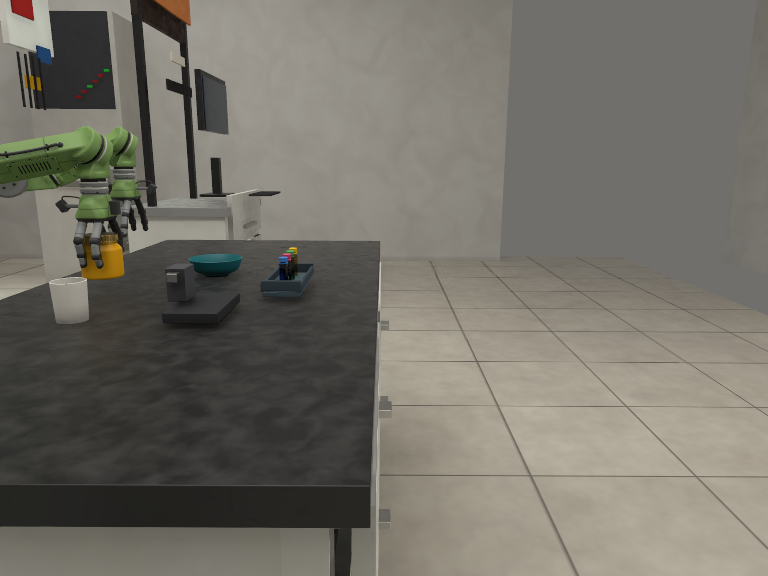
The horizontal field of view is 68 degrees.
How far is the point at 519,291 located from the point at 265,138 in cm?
322.8

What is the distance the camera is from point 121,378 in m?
0.864

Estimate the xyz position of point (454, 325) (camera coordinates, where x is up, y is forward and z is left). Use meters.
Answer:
(-0.260, 3.923, -0.489)

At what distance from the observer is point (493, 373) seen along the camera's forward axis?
3.035 m

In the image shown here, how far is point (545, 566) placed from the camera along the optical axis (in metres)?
1.586

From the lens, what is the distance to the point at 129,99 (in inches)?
228.50

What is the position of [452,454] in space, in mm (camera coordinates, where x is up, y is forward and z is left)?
(-646, 2191, -266)

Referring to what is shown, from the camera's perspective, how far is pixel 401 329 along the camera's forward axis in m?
3.821

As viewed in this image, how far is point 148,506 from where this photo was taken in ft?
1.922

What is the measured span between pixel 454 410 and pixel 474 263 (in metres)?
3.908

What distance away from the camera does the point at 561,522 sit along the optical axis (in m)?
1.781

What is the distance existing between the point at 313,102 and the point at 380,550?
17.367 feet

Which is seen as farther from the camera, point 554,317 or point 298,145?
point 298,145

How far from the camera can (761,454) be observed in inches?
86.83

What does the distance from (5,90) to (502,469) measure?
662.6 cm

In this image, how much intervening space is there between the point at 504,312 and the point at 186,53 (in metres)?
2.852

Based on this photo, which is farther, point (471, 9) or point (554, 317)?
point (471, 9)

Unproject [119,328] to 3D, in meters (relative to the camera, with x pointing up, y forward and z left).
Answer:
(-0.080, 1.121, 0.525)

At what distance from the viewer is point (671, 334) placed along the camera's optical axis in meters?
3.747

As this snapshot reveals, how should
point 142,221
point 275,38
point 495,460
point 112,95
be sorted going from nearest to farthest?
1. point 142,221
2. point 495,460
3. point 112,95
4. point 275,38

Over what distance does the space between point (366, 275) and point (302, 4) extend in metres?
5.196

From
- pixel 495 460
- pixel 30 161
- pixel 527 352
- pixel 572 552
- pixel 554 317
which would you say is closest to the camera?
pixel 30 161

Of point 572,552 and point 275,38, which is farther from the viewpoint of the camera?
point 275,38
